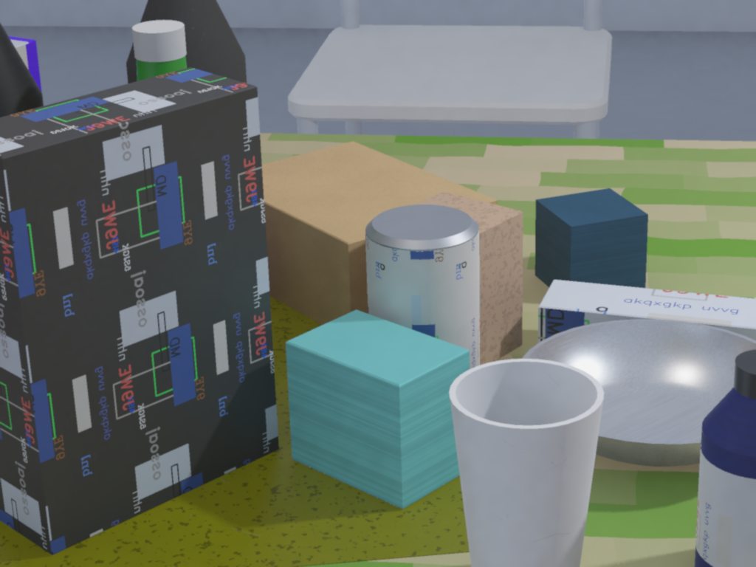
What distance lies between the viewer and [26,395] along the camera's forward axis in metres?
0.836

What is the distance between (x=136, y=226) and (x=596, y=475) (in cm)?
29.4

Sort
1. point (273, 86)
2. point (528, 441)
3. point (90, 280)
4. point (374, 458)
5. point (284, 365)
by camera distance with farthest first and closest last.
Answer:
point (273, 86) → point (284, 365) → point (374, 458) → point (90, 280) → point (528, 441)

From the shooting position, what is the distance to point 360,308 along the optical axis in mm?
1095

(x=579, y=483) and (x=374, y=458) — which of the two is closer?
(x=579, y=483)

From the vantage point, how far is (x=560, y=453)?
76.4 centimetres

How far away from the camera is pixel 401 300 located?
3.111 feet

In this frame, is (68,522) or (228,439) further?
(228,439)

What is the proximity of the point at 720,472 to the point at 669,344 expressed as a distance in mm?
238

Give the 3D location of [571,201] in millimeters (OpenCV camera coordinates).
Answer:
(137, -58, 1169)

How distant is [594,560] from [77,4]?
12.818 ft

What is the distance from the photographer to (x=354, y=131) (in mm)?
2677

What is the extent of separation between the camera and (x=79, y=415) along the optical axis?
85.7 cm

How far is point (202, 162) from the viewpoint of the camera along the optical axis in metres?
0.869

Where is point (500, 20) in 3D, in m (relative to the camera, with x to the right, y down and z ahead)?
(0.325, -0.695, 4.381)

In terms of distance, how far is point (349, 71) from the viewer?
7.838 feet

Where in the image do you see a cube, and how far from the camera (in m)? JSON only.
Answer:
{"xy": [590, 239], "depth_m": 1.133}

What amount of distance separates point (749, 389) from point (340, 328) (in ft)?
0.829
